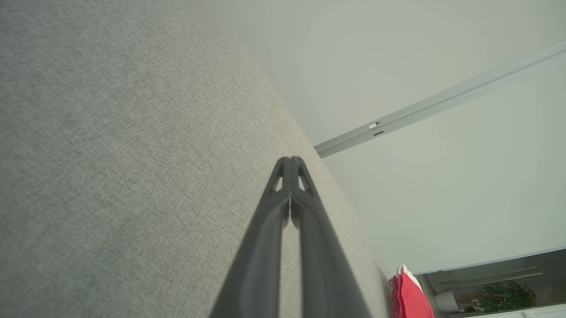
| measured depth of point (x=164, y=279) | 5 inches |
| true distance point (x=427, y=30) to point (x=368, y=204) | 28 inches |
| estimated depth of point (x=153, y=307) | 5 inches |
